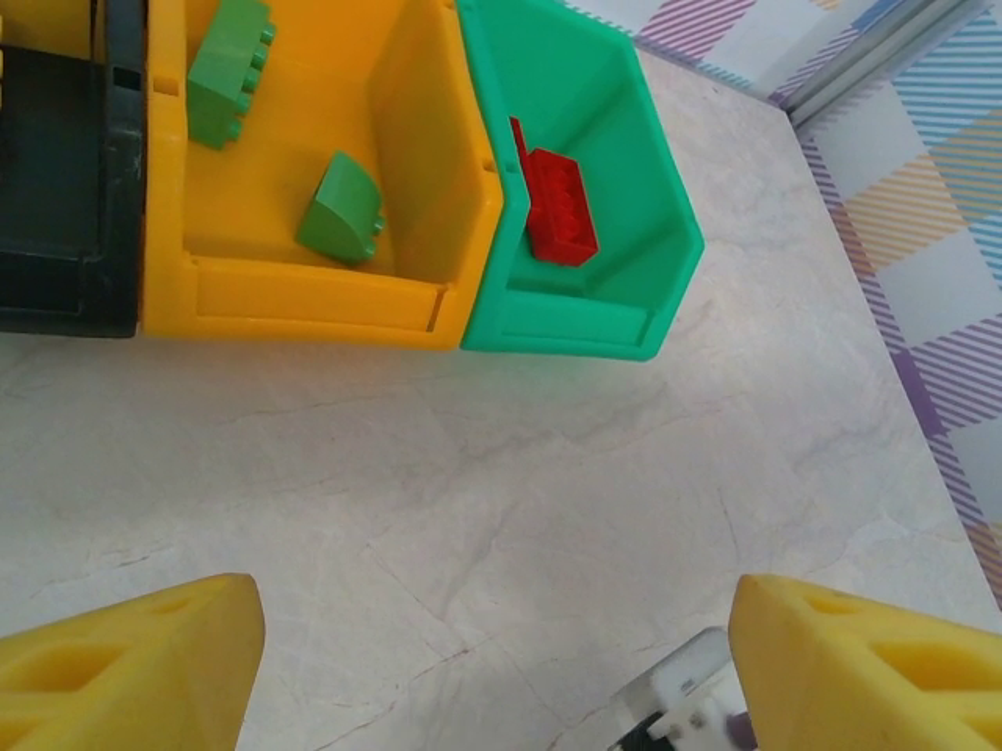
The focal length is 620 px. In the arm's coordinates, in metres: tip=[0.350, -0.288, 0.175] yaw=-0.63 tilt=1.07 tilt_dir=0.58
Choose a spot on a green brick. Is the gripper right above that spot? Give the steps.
Green brick: pixel (224, 77)
Spot straight below the gripper: (251, 668)
Error right in the image ≈ -0.059 m
Error up in the image ≈ 0.211 m
Image right, in the arm's axes = (cos(yaw), sin(yaw)) = (cos(-0.63), sin(-0.63)) = (0.808, -0.589)
Image up, in the arm's axes = (-sin(yaw), cos(yaw)) = (0.589, 0.808)
Move = error right × image right + error up × image up = -0.059 × (0.808, -0.589) + 0.211 × (0.589, 0.808) = (0.077, 0.205) m
New position = tip + move = (0.350, -0.288) + (0.077, 0.205) = (0.427, -0.083) m
Distance to move = √(0.077² + 0.205²) = 0.219 m
Lined up (within 0.02 m)? 0.219 ≥ 0.02, so no
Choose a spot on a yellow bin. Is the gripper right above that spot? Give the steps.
Yellow bin: pixel (367, 82)
Spot straight below the gripper: (251, 668)
Error right in the image ≈ 0.004 m
Error up in the image ≈ 0.280 m
Image right, in the arm's axes = (cos(yaw), sin(yaw)) = (cos(-0.63), sin(-0.63)) = (0.808, -0.589)
Image up, in the arm's axes = (-sin(yaw), cos(yaw)) = (0.589, 0.808)
Move = error right × image right + error up × image up = 0.004 × (0.808, -0.589) + 0.280 × (0.589, 0.808) = (0.168, 0.224) m
New position = tip + move = (0.350, -0.288) + (0.168, 0.224) = (0.518, -0.064) m
Distance to move = √(0.168² + 0.224²) = 0.280 m
Lined up (within 0.02 m)? 0.280 ≥ 0.02, so no
